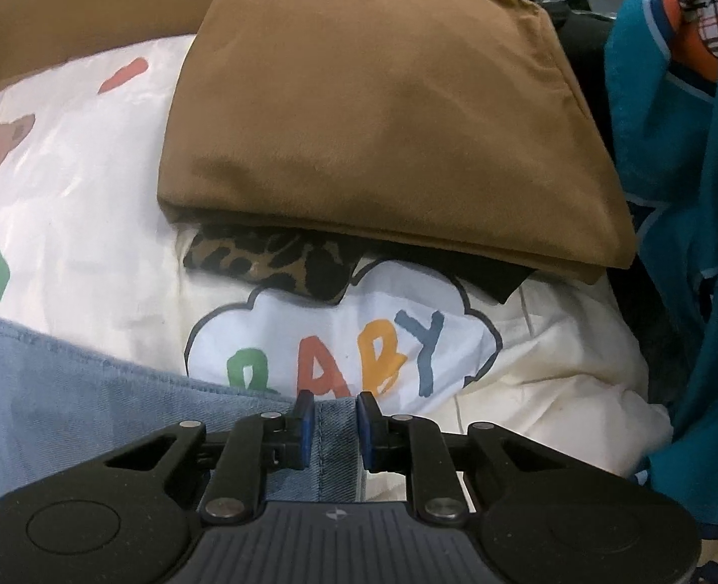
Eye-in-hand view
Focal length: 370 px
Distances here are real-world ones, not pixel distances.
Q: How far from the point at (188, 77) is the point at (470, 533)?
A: roughly 24.2 cm
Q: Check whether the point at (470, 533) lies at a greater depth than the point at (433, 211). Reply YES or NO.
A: NO
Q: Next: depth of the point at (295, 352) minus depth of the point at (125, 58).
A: roughly -16.7 cm
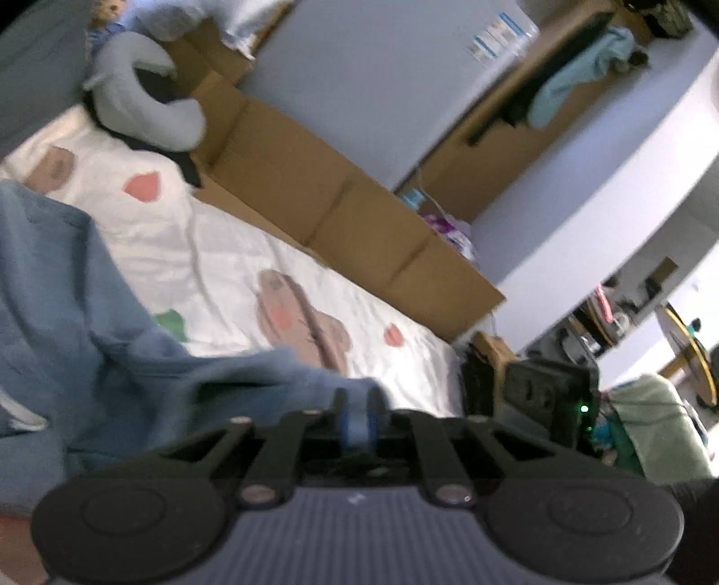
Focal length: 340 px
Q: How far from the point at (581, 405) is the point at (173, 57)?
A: roughly 87.6 cm
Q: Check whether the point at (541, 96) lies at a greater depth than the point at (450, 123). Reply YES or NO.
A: YES
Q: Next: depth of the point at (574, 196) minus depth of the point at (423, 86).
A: roughly 11.8 cm
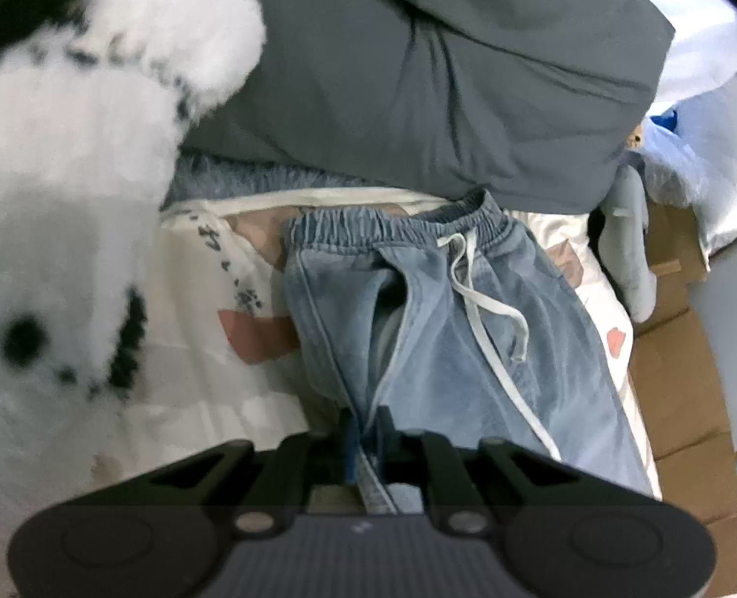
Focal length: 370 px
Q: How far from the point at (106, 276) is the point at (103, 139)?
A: roughly 4.2 cm
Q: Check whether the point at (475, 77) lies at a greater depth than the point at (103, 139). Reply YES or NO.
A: YES
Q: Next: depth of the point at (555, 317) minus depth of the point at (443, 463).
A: roughly 34.8 cm
